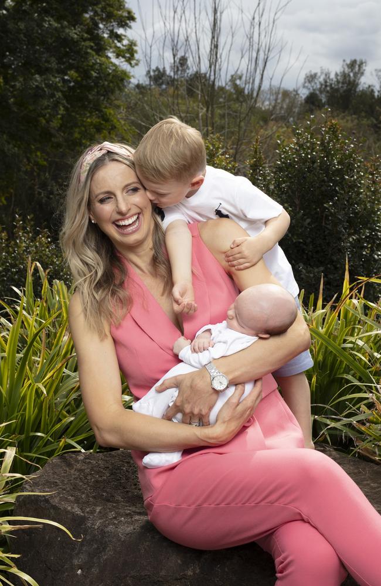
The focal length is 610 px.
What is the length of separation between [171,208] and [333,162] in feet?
13.3

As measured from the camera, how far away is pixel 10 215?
19.6 meters

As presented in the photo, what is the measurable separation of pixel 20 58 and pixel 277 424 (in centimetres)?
1539

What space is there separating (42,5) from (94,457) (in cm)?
1612

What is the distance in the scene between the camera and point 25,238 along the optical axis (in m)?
7.69

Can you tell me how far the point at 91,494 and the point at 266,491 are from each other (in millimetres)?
892

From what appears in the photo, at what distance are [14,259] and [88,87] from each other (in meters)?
11.8

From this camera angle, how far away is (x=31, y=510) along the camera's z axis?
2.44 meters

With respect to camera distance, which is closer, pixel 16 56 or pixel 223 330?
pixel 223 330

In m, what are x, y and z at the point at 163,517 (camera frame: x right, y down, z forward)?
(-0.09, 0.78, 2.10)

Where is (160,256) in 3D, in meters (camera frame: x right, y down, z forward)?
(-0.13, -0.16, 2.67)

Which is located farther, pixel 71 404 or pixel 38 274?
pixel 38 274

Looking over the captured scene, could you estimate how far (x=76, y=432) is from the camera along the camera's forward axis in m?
3.39

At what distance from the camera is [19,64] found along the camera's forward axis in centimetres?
1558

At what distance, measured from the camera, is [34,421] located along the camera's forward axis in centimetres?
321

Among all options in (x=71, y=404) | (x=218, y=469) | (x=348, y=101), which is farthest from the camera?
(x=348, y=101)

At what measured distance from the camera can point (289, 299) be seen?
2217 mm

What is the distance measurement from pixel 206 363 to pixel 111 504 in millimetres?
747

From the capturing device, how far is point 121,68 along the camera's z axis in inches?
712

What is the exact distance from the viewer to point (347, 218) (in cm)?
624

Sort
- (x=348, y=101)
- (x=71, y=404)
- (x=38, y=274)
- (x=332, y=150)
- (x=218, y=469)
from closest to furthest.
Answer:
(x=218, y=469)
(x=71, y=404)
(x=332, y=150)
(x=38, y=274)
(x=348, y=101)

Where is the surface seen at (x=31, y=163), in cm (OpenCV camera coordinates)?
(-485, -394, 1853)
